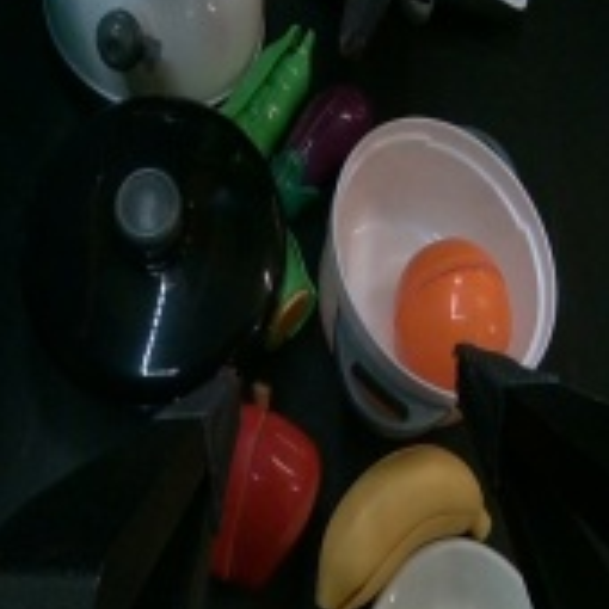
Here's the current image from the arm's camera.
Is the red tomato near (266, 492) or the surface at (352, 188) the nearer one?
The red tomato near (266, 492)
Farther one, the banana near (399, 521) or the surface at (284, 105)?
The surface at (284, 105)
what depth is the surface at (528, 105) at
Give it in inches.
Approx. 14.7 inches
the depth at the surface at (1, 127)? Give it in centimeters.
Approx. 27.6 centimeters
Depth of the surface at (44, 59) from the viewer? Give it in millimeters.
Approx. 292 millimeters
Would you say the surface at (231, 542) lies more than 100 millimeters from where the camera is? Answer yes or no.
Yes
